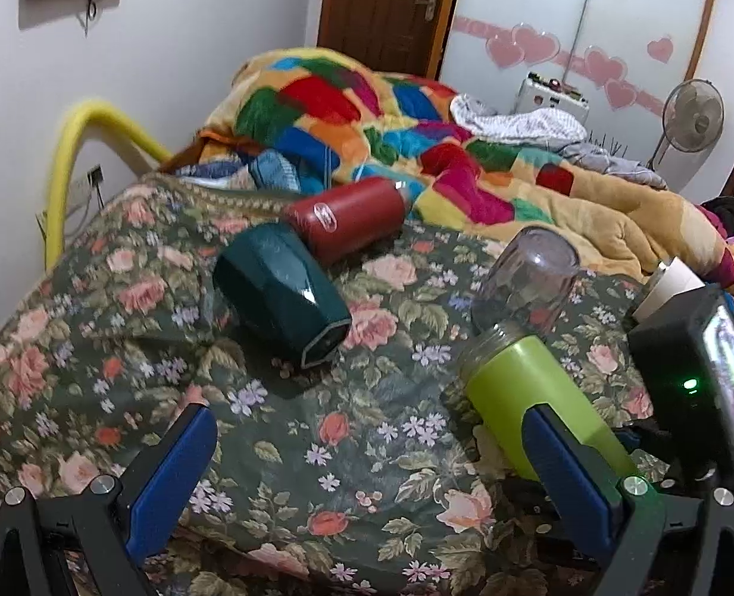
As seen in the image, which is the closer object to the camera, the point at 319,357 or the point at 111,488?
the point at 111,488

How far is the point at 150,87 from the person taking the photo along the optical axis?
3.495ft

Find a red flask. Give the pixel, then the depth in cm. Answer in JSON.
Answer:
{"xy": [351, 218], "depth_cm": 30.1}

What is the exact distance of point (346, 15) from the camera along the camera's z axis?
211.1cm

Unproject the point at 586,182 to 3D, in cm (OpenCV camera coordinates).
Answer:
(48.2, -25.6, 67.6)

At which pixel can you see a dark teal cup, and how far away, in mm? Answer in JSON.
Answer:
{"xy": [280, 295], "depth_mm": 221}

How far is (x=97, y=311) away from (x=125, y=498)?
317mm

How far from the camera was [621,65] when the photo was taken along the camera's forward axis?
1.399m

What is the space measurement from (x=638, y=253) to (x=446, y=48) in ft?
5.732

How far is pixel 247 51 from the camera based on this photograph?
5.400ft

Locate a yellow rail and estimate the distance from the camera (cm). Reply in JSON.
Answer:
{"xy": [71, 159], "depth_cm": 79.9}

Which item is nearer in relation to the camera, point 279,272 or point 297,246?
point 279,272

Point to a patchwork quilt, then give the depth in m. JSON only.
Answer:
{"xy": [399, 123], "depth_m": 0.839}

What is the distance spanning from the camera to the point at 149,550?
0.060 metres

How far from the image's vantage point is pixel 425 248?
358 millimetres

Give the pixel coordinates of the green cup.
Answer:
(536, 397)

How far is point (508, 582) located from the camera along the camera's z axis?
15.9cm

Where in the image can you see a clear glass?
(527,289)

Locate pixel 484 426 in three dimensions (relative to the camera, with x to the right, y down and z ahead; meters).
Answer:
(0.082, 0.089, 0.234)

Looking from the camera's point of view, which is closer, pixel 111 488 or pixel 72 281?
pixel 111 488

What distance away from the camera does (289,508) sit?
0.183 metres

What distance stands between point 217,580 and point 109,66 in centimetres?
140.0

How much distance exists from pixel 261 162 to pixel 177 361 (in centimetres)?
43.2
